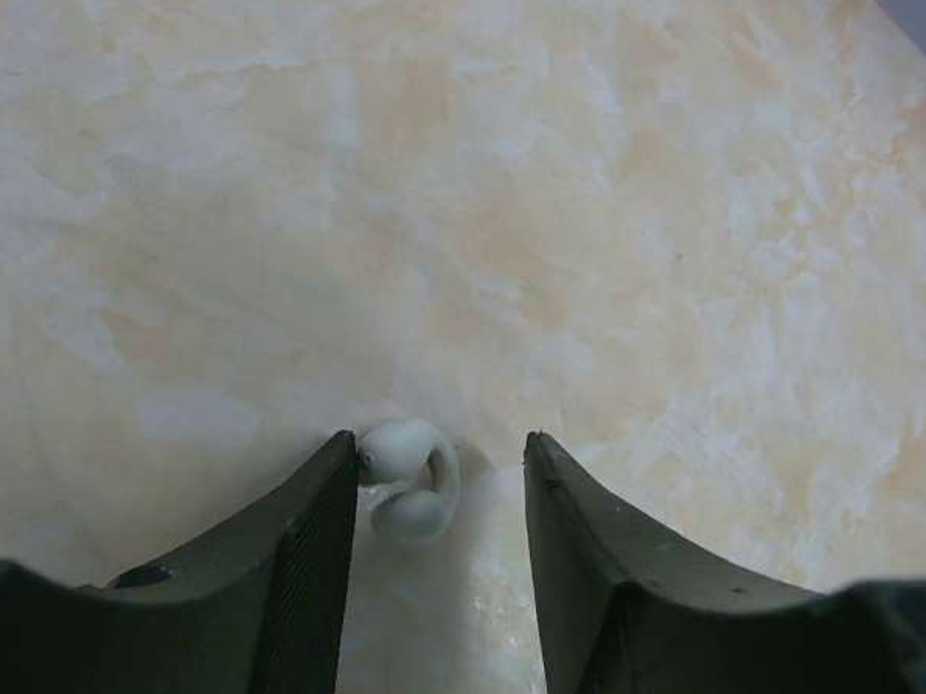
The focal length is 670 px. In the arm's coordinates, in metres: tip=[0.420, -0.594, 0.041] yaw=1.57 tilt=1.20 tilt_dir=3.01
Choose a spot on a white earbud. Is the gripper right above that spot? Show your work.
White earbud: pixel (404, 444)
Going straight down, the gripper lands at: (432, 455)
Offset right in the picture ~ -0.008 m
Offset up in the picture ~ 0.001 m
Picture right, in the arm's axes = (cos(yaw), sin(yaw)) = (cos(1.57), sin(1.57)) = (0.001, 1.000)
Picture up, in the arm's axes = (-sin(yaw), cos(yaw)) = (-1.000, 0.001)
Move = offset right * picture right + offset up * picture up = -0.008 * (0.001, 1.000) + 0.001 * (-1.000, 0.001) = (-0.001, -0.008) m
Goal = tip + move = (0.420, -0.594) + (-0.001, -0.008) = (0.419, -0.602) m
Length of the move = sqrt((-0.001)**2 + (-0.008)**2) = 0.008 m
Lined up (within 0.02 m)? 0.008 < 0.02, so yes
